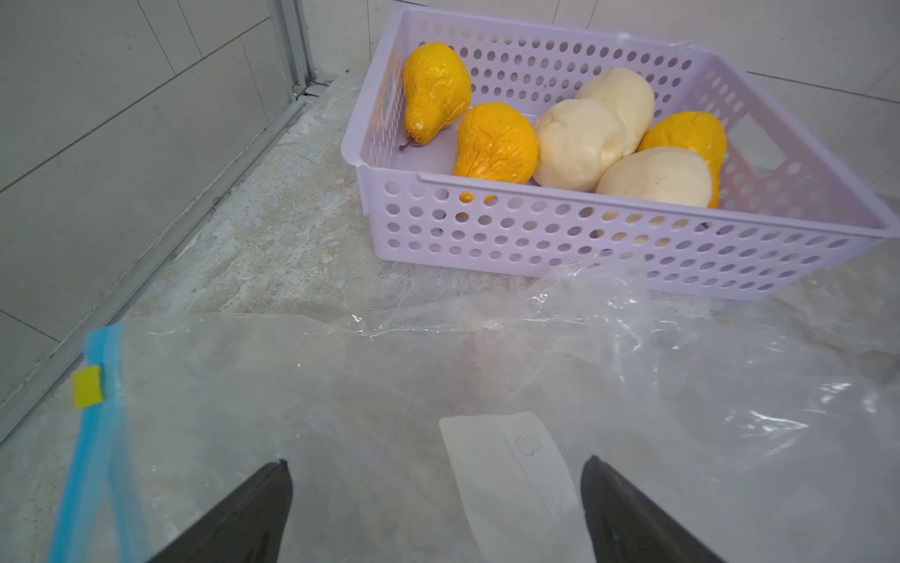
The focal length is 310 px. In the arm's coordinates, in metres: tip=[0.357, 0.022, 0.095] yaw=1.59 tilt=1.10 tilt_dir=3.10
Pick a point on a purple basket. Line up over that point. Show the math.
Purple basket: at (526, 227)
Where the gripper would land: (421, 497)
Error right in the image ≈ 0.064 m
Error up in the image ≈ 0.140 m
Image right, in the arm's axes = (cos(yaw), sin(yaw)) = (cos(1.59), sin(1.59)) = (-0.019, 1.000)
Image up, in the arm's axes = (-sin(yaw), cos(yaw)) = (-1.000, -0.019)
Move = error right × image right + error up × image up = 0.064 × (-0.019, 1.000) + 0.140 × (-1.000, -0.019) = (-0.141, 0.061) m
Goal = tip + move = (0.357, 0.022) + (-0.141, 0.061) = (0.216, 0.083) m
Length of the move = √((-0.141)² + 0.061²) = 0.154 m
Lined up to begin with (within 0.02 m)? 0.154 ≥ 0.02, so no
